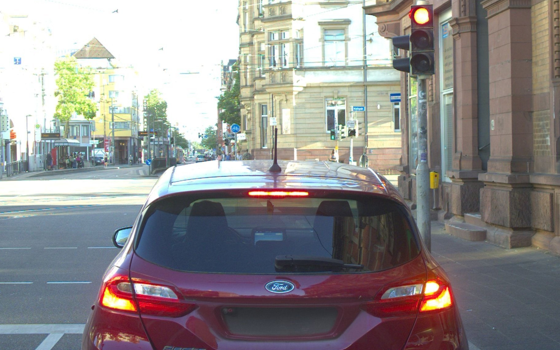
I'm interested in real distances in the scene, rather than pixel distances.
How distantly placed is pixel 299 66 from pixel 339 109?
11.6 feet

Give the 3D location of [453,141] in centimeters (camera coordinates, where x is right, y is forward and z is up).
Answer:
(324, 1975, 62)

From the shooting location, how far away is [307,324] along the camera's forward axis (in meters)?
4.19

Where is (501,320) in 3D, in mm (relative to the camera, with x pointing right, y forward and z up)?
(1880, 8971, -1231)

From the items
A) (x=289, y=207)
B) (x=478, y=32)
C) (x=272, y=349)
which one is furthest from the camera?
(x=478, y=32)

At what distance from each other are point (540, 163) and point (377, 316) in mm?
10827

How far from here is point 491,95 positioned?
17.3 m

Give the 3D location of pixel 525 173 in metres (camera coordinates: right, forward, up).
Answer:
(3.37, 14.48, 0.02)

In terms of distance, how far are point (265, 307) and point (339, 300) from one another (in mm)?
298

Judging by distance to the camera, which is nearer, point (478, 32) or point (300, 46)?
point (478, 32)

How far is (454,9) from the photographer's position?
1915 cm

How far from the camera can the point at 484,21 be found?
1721 centimetres

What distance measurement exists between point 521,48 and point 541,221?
7.76 ft

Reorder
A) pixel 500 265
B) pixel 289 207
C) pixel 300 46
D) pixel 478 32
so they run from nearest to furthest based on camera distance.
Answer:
1. pixel 289 207
2. pixel 500 265
3. pixel 478 32
4. pixel 300 46

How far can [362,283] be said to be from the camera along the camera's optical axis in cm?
412

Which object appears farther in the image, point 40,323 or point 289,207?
point 40,323

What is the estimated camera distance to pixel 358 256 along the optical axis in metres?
4.41

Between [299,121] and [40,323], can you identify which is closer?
[40,323]

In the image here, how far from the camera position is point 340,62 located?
207ft

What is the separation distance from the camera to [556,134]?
1393cm

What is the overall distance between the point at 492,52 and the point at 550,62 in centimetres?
324

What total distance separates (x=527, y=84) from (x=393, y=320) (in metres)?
10.9

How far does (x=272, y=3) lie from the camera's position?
6346 cm
